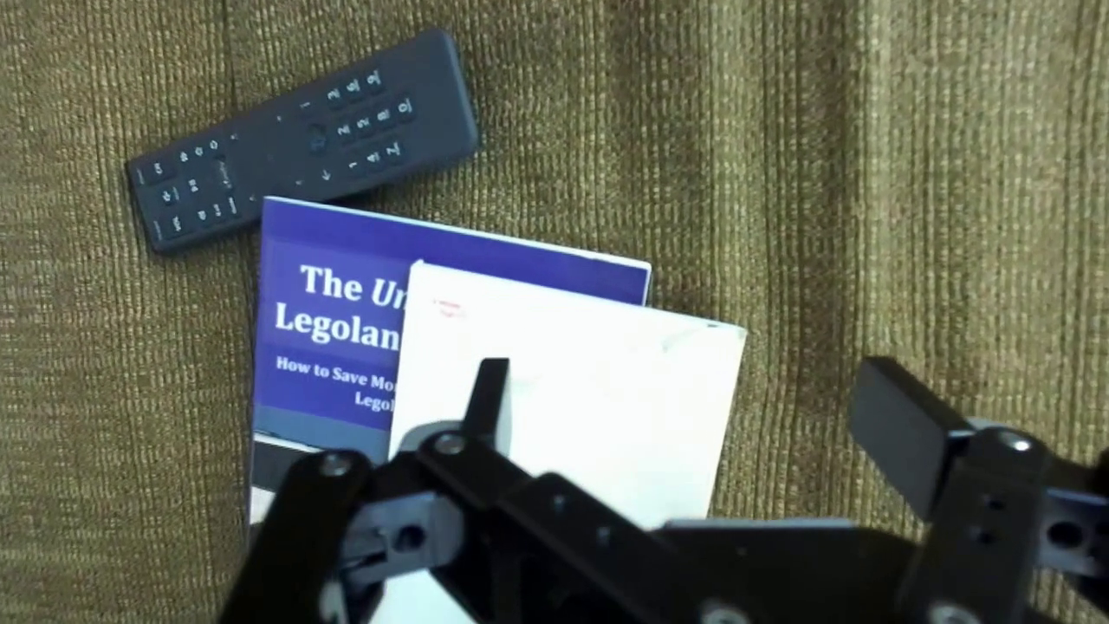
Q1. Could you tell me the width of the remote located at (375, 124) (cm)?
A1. ~4.5 cm

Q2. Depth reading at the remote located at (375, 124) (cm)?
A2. ~23.9 cm

